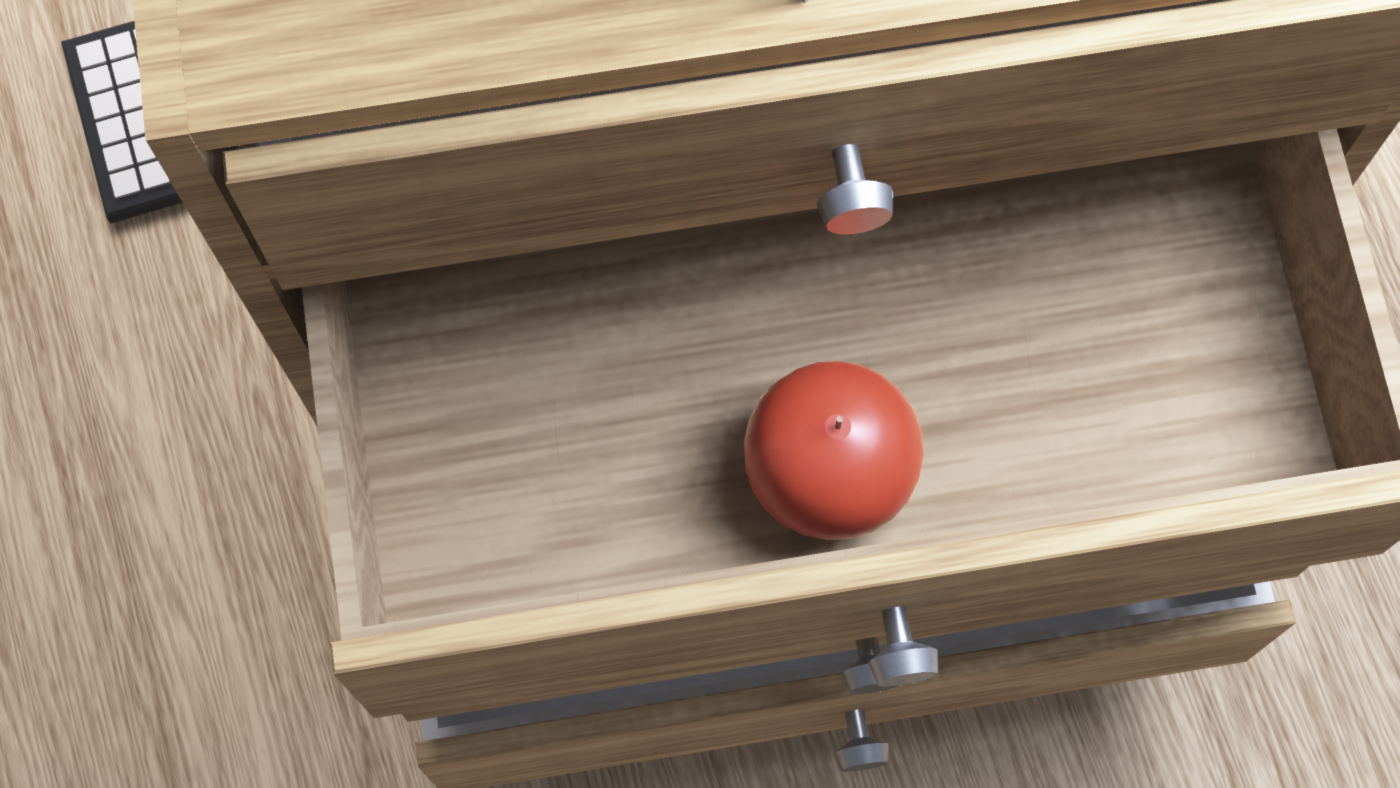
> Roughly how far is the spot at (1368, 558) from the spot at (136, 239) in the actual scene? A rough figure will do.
790 mm
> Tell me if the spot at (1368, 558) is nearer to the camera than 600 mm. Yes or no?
No
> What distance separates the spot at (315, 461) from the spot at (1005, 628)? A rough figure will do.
443 mm
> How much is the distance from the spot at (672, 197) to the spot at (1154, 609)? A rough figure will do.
471 mm
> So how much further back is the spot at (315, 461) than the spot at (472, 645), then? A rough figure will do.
521 mm
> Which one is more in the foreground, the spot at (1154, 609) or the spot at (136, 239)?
The spot at (1154, 609)
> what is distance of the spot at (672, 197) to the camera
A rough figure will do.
789 mm
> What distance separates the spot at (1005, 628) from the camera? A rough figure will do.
1136 mm
